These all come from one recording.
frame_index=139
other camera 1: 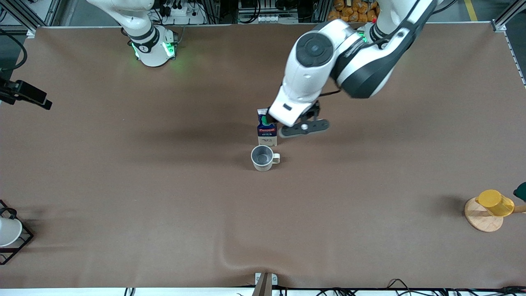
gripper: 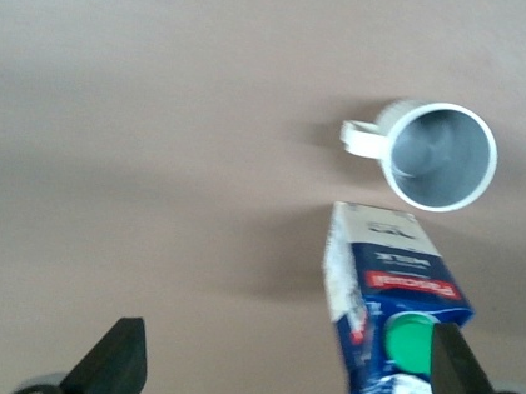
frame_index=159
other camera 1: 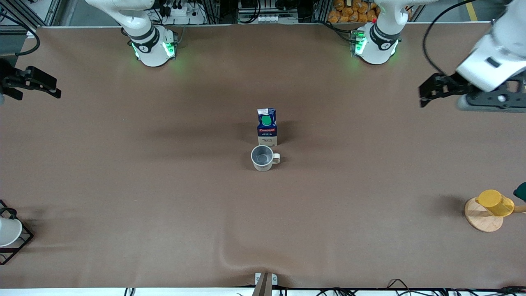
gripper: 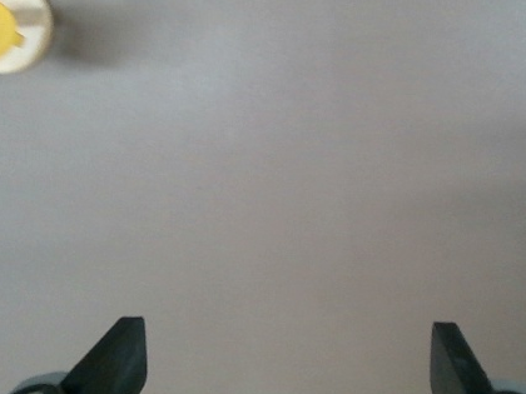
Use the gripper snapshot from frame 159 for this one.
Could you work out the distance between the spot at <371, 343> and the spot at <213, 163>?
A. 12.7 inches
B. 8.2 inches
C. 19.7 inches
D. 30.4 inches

A. 12.7 inches

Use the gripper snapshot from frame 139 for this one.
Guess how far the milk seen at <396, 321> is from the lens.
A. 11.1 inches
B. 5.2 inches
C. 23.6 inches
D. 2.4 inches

A. 11.1 inches

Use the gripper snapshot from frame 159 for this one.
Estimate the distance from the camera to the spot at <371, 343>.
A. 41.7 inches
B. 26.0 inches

B. 26.0 inches

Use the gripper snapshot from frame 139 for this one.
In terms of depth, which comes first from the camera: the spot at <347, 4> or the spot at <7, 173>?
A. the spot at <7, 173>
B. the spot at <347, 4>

B. the spot at <347, 4>

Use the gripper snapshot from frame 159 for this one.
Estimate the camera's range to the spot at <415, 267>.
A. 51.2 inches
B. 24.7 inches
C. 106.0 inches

B. 24.7 inches

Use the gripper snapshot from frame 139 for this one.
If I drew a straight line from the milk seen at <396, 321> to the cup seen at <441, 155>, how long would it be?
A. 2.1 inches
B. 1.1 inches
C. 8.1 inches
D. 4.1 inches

C. 8.1 inches

